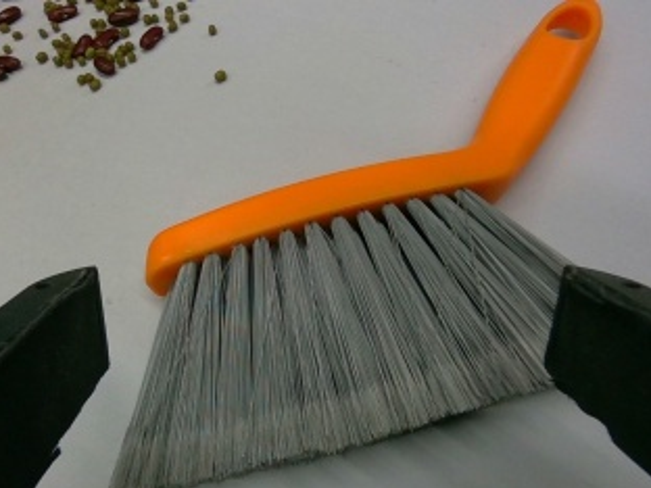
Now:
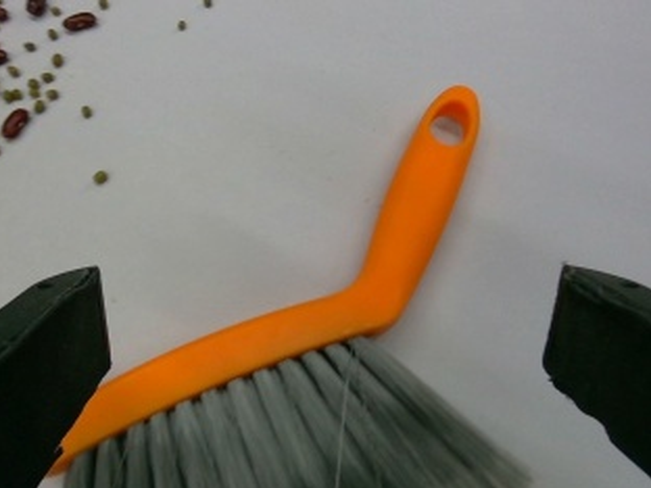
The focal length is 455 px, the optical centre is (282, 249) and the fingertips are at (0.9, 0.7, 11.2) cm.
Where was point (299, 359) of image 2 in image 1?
[404, 205]
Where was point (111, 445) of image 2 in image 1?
[215, 258]
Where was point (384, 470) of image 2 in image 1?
[490, 308]
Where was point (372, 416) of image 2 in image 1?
[481, 262]
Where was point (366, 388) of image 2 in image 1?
[474, 236]
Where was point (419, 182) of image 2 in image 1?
[535, 69]
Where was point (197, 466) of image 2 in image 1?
[294, 282]
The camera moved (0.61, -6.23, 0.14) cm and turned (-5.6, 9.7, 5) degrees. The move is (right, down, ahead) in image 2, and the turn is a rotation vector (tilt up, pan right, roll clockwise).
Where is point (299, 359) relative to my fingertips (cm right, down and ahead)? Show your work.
Match in image 1: (404, 205)
Lens distortion: small
Corrected for the turn = (404, 205) rotated by (5.6, -9.7, -5) degrees = (319, 154)
Parallax in y = 154 - 359 = -205 px
Pixels from centre = 154 - 249 = -95 px
Depth = (focal length × move down - pixels from centre × move ahead) / parallax = (455 × (-6.23) - (-95) × 0.14) / (-205) = (-2834.65 - (-13.3)) / (-205) = -2821.35 / (-205) = 13.8 cm
Right of the camera = (x - centre x) × depth / focal length = (299 - 282) × 13.8 / 455 = 0.5 cm
Down from the camera = (y - centre y) × depth / focal length = (359 - 249) × 13.8 / 455 = 3.3 cm
From the fingertips = (right, down, depth) - fingertips = (0.5, 3.3, 13.8) - (0.9, 0.7, 11.2) = (-0.4, 2.6, 2.6) cm
Between the fingers? no
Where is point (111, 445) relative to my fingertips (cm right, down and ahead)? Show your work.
Match in image 1: (215, 258)
Lens distortion: small
Corrected for the turn = (215, 258) rotated by (5.6, -9.7, -5) degrees = (132, 222)
Parallax in y = 222 - 445 = -223 px
Pixels from centre = 222 - 249 = -27 px
Depth = (focal length × move down - pixels from centre × move ahead) / parallax = (455 × (-6.23) - (-27) × 0.14) / (-223) = (-2834.65 - (-3.78)) / (-223) = -2830.87 / (-223) = 12.7 cm
Right of the camera = (x - centre x) × depth / focal length = (111 - 282) × 12.7 / 455 = -4.8 cm
Down from the camera = (y - centre y) × depth / focal length = (445 - 249) × 12.7 / 455 = 5.5 cm
From the fingertips = (right, down, depth) - fingertips = (-4.8, 5.5, 12.7) - (0.9, 0.7, 11.2) = (-5.7, 4.8, 1.5) cm
Between the fingers? no
